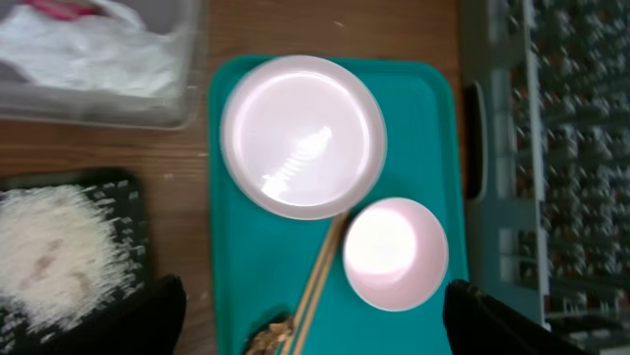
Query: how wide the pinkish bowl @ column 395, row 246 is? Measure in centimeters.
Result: 11.7 centimeters
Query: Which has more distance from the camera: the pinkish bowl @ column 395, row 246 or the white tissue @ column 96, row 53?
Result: The pinkish bowl
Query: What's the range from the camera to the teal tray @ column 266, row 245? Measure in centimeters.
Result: 35.9 centimeters
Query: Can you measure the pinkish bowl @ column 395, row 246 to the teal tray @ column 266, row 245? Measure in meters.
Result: 0.156 meters
